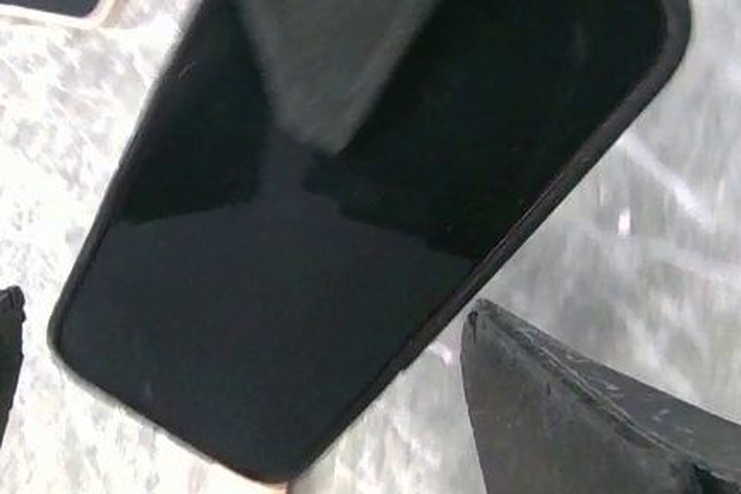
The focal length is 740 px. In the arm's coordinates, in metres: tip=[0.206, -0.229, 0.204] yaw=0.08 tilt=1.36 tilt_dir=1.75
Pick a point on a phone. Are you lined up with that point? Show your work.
Phone: at (282, 266)
Where the gripper would land if lowered vertically: (281, 336)
Error right in the image ≈ 0.005 m
Error up in the image ≈ 0.013 m
Image right, in the arm's axes = (cos(yaw), sin(yaw)) = (cos(0.08), sin(0.08)) = (0.997, 0.080)
Image up, in the arm's axes = (-sin(yaw), cos(yaw)) = (-0.080, 0.997)
Move = error right × image right + error up × image up = 0.005 × (0.997, 0.080) + 0.013 × (-0.080, 0.997) = (0.004, 0.013) m
Target = tip + move = (0.206, -0.229) + (0.004, 0.013) = (0.210, -0.216) m
Length of the move = √(0.004² + 0.013²) = 0.014 m
Lined up (within 0.02 m)? 0.014 < 0.02, so yes
